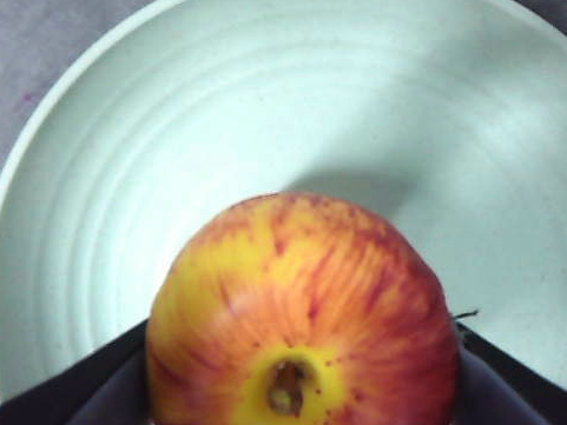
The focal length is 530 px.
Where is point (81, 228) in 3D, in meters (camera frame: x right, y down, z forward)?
(-0.060, 0.005, 0.162)

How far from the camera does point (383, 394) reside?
98 mm

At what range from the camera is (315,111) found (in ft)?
0.529

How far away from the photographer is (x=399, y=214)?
0.541 feet

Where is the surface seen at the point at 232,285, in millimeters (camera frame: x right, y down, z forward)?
(-9, 14, 99)

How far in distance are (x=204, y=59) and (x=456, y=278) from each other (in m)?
0.100

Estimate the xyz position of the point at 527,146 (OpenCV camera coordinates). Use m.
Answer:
(0.072, -0.020, 0.156)

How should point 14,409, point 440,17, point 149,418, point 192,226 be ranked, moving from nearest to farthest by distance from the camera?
point 14,409 < point 149,418 < point 440,17 < point 192,226

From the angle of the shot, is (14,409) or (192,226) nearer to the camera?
(14,409)

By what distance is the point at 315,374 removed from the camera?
0.330 ft

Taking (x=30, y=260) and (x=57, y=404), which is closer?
(x=57, y=404)

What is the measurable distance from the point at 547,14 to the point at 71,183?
5.90 inches

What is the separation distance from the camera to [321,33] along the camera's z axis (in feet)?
0.496

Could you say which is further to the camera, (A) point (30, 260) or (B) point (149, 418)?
(A) point (30, 260)

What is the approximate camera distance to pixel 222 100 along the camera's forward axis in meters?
0.159

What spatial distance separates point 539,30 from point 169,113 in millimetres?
104

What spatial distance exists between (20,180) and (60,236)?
0.019 meters

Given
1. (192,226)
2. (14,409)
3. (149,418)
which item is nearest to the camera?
(14,409)

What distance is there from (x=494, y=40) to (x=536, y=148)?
0.034 metres

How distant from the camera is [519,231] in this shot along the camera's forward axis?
160mm

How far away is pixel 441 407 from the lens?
0.334 feet

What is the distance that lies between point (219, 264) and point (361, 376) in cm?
3.4

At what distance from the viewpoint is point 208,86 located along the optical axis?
0.512ft
